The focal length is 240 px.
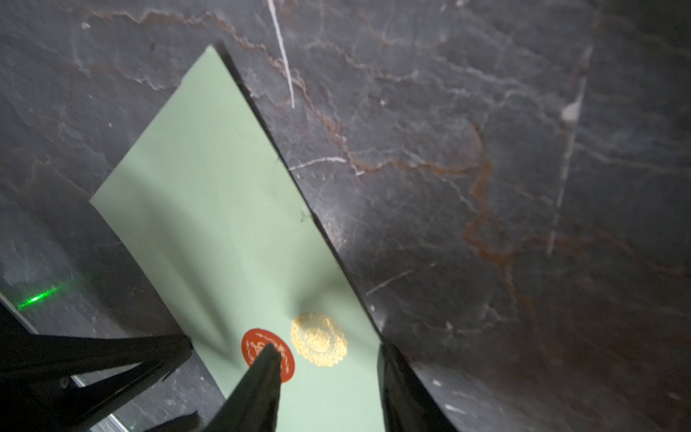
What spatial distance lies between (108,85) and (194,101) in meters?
0.05

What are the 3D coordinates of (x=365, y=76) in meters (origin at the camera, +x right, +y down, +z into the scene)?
(0.009, -0.038, 0.071)

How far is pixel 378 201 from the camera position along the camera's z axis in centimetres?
7.9

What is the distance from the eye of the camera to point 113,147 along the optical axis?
114mm

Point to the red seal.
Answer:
[254,347]

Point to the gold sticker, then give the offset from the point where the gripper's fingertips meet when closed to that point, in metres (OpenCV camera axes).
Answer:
(319, 344), offset (-0.006, 0.001, 0.009)

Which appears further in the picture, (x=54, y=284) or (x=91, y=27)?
(x=54, y=284)

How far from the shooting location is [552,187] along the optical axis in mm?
63

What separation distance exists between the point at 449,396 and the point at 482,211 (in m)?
0.07

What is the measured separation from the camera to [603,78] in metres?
0.06

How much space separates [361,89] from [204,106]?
0.06 m

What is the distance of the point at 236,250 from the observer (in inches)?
4.18

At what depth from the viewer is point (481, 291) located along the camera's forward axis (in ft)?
0.25

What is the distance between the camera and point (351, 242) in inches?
3.41

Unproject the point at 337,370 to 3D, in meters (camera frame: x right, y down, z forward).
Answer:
(0.002, 0.062, 0.105)

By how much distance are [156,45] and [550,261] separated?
0.15 m

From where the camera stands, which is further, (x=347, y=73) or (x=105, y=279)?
(x=105, y=279)

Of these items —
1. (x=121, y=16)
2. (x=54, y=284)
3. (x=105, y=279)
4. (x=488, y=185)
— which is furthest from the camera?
(x=54, y=284)

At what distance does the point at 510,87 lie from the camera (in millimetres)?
60
